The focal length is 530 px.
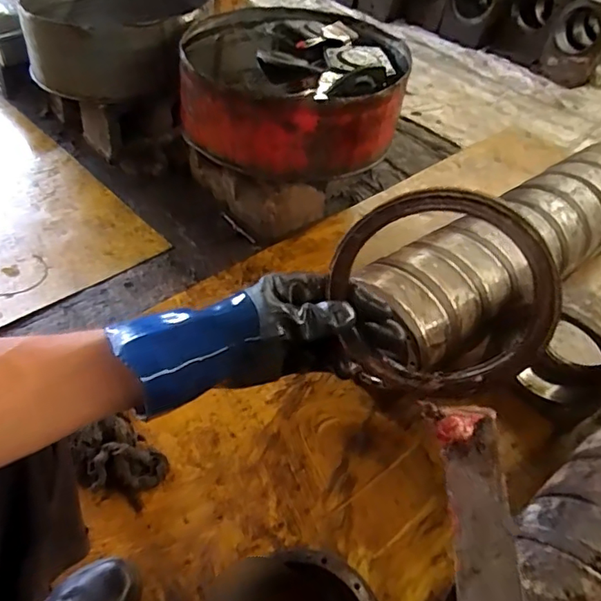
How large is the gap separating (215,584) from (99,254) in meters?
0.778

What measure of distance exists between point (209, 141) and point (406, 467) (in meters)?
0.840

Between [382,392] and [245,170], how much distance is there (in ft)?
1.936

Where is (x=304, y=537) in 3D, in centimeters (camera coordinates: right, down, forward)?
(-0.1, 38.8, 86.0)

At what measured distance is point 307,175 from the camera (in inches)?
48.53

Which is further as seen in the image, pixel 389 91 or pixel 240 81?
pixel 240 81

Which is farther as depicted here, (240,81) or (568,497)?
(240,81)

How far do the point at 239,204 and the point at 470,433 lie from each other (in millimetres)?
1116

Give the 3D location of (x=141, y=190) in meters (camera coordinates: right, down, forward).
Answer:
(-0.435, -0.294, 1.366)

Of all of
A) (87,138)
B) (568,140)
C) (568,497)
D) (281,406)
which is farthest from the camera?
(568,140)

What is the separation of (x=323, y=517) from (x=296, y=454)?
0.121 meters

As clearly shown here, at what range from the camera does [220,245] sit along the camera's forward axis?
1337 mm

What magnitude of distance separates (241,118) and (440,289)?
0.558 meters

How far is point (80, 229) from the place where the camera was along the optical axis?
123.9cm

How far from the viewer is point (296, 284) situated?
0.443 meters

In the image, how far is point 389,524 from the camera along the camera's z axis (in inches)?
35.59

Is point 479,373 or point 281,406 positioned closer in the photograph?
point 479,373

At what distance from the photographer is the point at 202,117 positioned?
1.211 meters

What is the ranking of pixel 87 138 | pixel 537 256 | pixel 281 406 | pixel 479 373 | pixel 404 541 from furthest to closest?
pixel 87 138, pixel 281 406, pixel 404 541, pixel 479 373, pixel 537 256

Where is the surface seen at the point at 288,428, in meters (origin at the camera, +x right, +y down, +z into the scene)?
(-0.032, 0.243, 0.992)

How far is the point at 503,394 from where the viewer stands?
3.626 feet

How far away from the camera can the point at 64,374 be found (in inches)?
14.39

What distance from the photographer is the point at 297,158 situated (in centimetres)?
117.4
